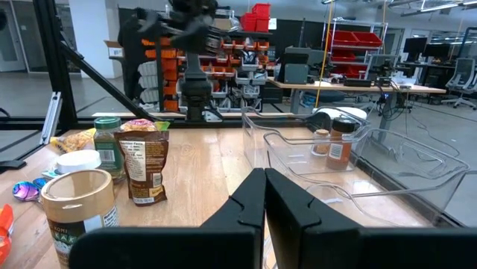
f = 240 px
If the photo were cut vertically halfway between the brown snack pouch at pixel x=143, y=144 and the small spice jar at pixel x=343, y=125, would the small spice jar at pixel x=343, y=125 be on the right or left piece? right
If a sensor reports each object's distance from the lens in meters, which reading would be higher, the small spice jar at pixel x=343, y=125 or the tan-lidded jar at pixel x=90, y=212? the small spice jar
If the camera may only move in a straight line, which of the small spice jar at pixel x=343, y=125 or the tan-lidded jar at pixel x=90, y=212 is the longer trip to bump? the small spice jar
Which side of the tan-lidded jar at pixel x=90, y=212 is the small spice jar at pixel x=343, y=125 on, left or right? right
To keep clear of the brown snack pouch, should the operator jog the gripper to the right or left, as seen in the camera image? right
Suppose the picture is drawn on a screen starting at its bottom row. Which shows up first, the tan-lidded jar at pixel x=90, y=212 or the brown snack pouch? the tan-lidded jar
